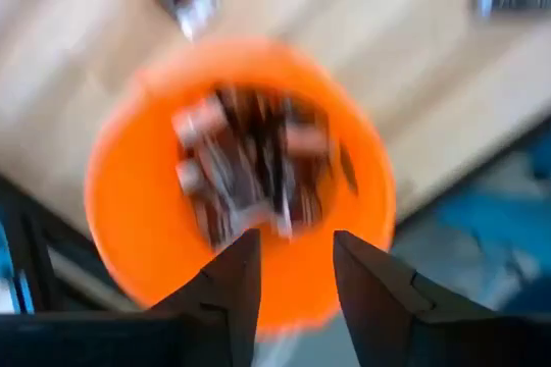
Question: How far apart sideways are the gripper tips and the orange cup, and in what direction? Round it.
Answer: Left by 8 cm

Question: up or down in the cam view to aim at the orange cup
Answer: Down

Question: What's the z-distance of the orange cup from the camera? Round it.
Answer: 19 cm

